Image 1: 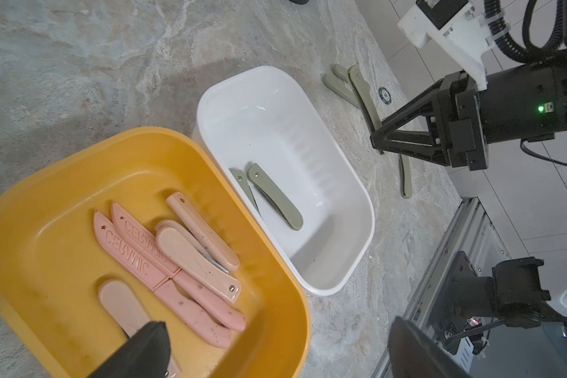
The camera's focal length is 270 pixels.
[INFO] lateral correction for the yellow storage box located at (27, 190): left
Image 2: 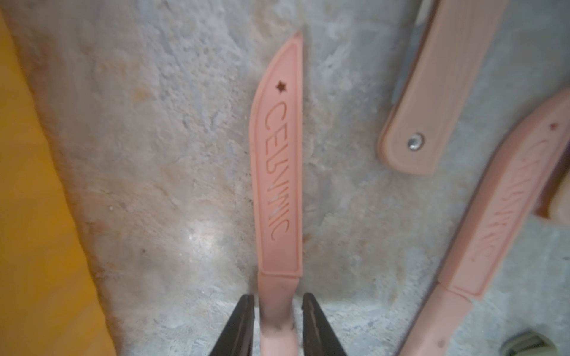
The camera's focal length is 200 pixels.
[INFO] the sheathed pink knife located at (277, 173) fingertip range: 58 mm
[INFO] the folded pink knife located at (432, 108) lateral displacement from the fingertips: right by 52 mm
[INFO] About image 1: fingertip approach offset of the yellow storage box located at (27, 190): 89 mm
